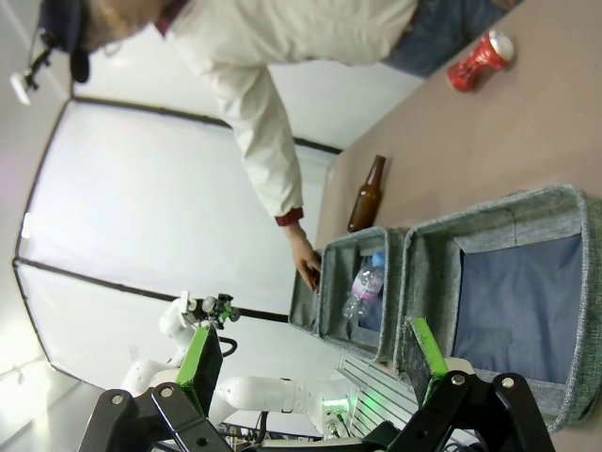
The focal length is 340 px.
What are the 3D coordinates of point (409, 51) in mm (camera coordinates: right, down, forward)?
(236, -395, 648)

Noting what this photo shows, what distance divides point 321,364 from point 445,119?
132.1 cm

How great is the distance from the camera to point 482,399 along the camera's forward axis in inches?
3.37

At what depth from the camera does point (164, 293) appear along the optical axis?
1380 millimetres

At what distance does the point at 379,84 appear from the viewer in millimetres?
1472

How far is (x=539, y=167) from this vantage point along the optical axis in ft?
1.12

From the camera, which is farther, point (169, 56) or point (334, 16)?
point (169, 56)

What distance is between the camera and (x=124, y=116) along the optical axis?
1.53 m

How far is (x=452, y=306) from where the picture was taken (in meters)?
0.45

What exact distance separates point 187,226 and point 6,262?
927 mm

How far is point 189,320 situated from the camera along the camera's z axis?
1.14 meters

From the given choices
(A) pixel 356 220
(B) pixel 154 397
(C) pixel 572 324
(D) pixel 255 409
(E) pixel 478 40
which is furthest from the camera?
(D) pixel 255 409

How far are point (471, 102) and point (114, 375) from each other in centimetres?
188.7

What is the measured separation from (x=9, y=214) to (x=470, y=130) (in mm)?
1720

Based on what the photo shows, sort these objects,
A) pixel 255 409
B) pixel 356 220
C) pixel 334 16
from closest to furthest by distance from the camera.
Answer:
pixel 334 16 < pixel 356 220 < pixel 255 409

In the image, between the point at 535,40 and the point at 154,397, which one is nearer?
the point at 154,397

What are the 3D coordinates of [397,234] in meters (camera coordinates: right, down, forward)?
(0.150, 0.001, 0.521)

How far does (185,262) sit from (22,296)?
932 millimetres

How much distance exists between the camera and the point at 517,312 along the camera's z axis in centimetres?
33.5

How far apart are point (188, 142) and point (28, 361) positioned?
1.80 metres

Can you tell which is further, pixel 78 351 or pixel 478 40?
pixel 78 351

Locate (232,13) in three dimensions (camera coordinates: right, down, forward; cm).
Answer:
(-13.1, -41.9, 55.2)

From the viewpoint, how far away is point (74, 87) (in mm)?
1437
